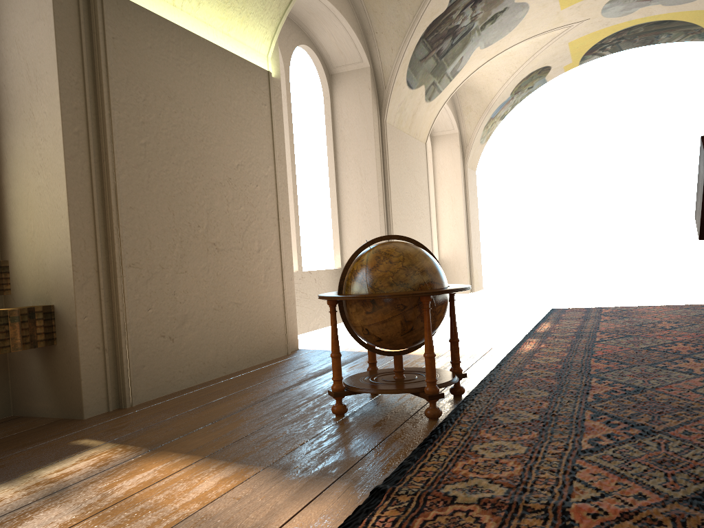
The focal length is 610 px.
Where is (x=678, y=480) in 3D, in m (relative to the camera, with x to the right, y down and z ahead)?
(1.64, 1.03, 3.07)

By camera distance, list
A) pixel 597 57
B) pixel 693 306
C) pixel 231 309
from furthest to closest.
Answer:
1. pixel 597 57
2. pixel 693 306
3. pixel 231 309

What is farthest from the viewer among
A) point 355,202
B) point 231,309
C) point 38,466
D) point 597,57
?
point 597,57

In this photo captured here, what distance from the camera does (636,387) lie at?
5.14 meters

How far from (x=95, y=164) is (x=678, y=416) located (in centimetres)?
526

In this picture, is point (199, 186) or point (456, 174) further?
point (456, 174)

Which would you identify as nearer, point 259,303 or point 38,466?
point 38,466

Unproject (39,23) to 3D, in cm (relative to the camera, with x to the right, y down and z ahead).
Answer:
(-277, -224, 540)

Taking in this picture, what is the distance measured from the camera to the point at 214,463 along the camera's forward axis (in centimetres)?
393

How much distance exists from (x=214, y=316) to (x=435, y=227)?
13897 mm

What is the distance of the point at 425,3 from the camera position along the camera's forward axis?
1163 centimetres

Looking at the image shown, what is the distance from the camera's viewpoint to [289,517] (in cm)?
299

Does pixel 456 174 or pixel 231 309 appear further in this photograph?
pixel 456 174

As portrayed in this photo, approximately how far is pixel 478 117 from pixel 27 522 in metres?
18.4

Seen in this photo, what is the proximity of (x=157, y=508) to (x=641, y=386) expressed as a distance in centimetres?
400

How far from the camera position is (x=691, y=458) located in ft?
11.0

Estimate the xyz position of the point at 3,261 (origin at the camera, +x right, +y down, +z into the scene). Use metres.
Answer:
(-2.89, -0.12, 5.05)

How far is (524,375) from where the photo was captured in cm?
596

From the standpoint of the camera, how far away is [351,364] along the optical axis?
7.39 meters

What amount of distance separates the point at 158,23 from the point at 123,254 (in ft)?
8.40

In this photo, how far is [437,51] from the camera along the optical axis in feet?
44.2

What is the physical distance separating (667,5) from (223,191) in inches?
574

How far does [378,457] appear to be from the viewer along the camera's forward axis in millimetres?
3817
